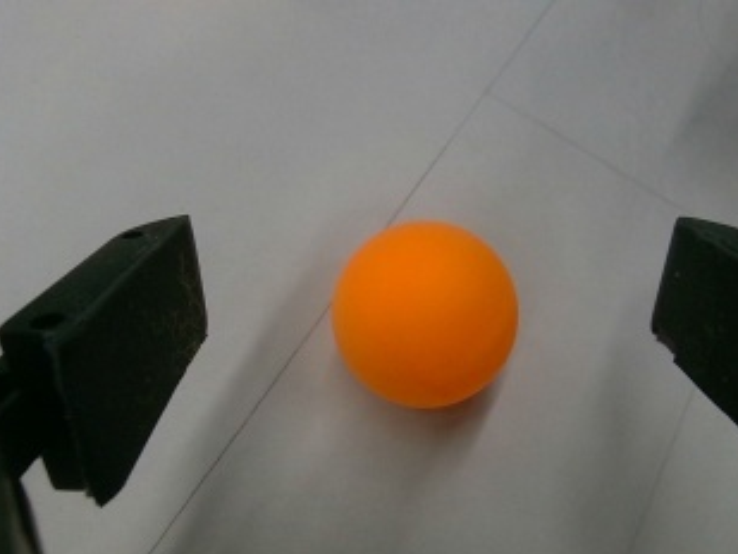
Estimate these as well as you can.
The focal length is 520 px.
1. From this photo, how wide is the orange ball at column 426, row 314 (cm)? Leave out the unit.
3.8
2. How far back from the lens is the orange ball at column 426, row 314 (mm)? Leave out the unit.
98
